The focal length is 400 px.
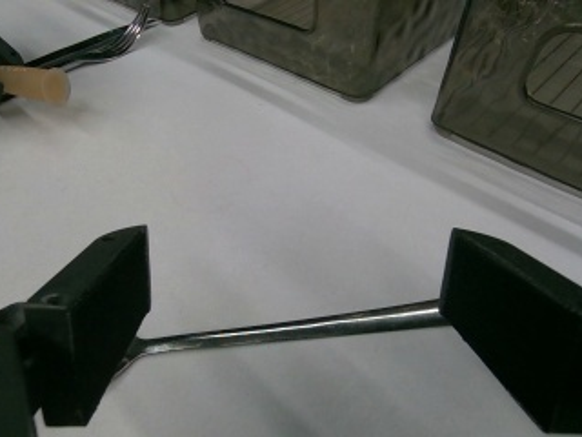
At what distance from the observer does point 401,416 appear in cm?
12.2

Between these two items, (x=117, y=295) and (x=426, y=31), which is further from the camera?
(x=426, y=31)

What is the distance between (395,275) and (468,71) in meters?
0.099

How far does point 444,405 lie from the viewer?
124 mm

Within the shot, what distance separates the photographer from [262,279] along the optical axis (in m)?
0.154

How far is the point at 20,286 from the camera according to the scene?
15.6cm

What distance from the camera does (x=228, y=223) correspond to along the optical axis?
174 millimetres

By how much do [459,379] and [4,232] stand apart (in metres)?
0.199

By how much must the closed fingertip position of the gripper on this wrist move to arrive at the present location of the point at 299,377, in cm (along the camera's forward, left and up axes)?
(1.7, -0.4, -4.6)

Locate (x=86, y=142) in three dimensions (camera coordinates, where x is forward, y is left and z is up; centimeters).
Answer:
(21.7, 11.7, 4.3)

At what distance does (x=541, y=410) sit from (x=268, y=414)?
0.077 m

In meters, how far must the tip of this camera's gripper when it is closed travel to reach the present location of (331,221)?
0.062

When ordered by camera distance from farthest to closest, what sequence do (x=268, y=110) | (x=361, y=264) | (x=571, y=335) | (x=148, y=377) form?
(x=268, y=110)
(x=361, y=264)
(x=148, y=377)
(x=571, y=335)

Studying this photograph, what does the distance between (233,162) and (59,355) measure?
0.147m

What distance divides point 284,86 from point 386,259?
0.135m

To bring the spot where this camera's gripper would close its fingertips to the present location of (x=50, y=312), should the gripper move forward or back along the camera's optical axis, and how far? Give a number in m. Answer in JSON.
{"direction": "back", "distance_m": 0.053}

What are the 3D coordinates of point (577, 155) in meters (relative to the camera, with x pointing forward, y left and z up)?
(0.170, -0.115, 0.025)

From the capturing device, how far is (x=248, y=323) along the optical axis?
0.468ft

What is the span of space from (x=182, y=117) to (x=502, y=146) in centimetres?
16.7

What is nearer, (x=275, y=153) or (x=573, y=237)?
(x=573, y=237)

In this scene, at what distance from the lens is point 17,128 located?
23.0 cm

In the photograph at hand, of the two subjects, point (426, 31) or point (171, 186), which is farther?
point (426, 31)

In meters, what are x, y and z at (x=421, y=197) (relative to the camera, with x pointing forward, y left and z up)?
(0.179, -0.057, 0.009)

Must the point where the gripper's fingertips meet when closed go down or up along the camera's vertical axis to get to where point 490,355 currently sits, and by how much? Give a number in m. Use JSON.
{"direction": "down", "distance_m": 0.022}

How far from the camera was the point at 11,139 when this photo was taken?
0.731ft

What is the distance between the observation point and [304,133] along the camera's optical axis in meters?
0.212

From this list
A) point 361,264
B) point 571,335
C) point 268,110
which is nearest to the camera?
point 571,335
